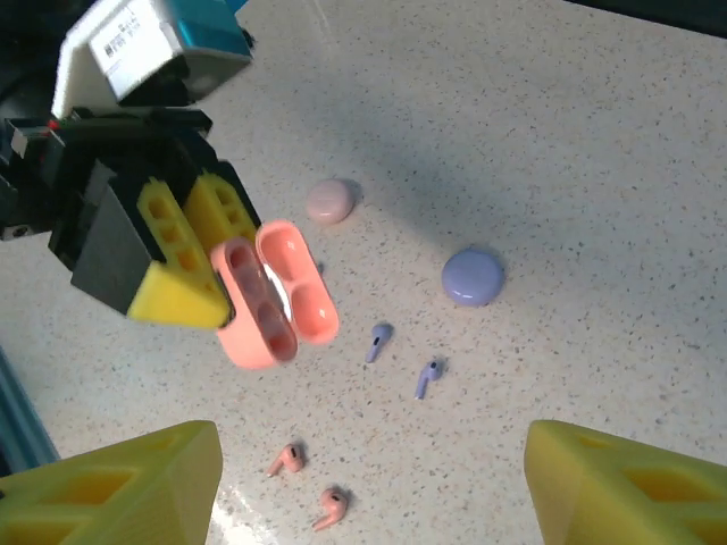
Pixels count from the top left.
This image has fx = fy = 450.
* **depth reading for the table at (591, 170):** 0.39 m
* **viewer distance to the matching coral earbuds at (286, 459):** 0.35 m
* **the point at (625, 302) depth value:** 0.34 m
